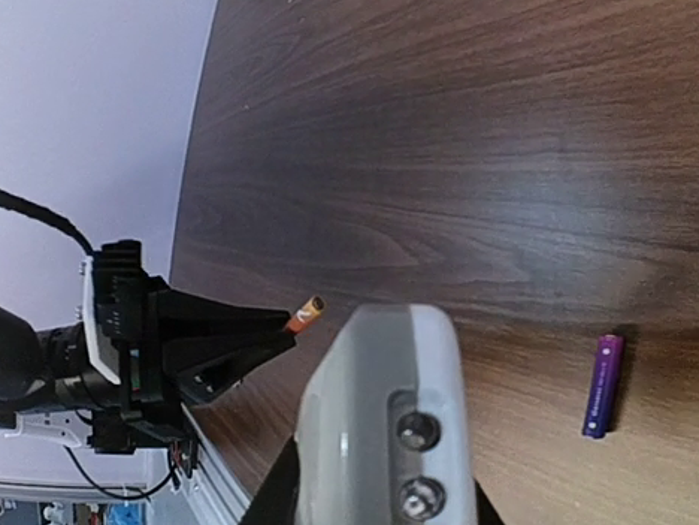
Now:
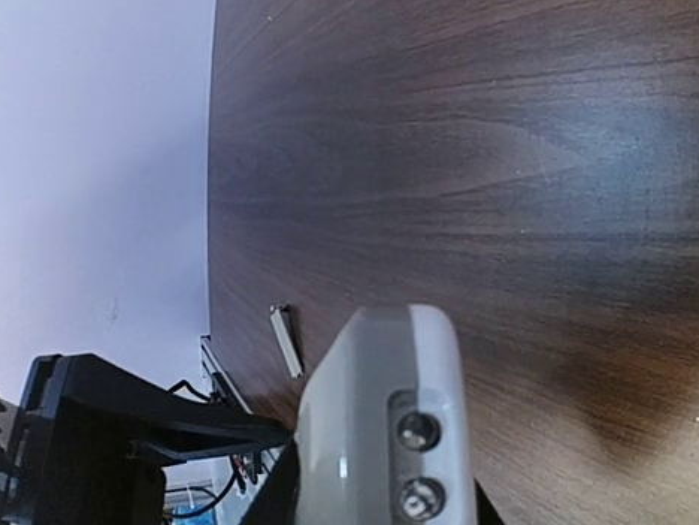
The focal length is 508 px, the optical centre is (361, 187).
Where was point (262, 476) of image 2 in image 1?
[197, 472]
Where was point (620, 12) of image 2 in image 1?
[447, 183]
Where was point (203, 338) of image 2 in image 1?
hidden
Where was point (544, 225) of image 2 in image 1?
[394, 295]
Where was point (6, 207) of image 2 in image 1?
out of view
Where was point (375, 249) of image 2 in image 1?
[300, 297]
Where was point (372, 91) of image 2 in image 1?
[311, 191]
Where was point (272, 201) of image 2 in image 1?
[231, 251]
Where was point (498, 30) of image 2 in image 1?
[387, 175]
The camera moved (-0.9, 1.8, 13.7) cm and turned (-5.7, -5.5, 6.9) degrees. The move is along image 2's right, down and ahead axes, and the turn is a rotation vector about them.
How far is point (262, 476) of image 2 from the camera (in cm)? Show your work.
In image 1: (197, 472)
Lens distortion: too large to triangulate
Depth ≈ 48.5 cm
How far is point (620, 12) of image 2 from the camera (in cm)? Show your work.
In image 1: (447, 183)
Lens distortion: too large to triangulate
Depth ≈ 14.1 cm
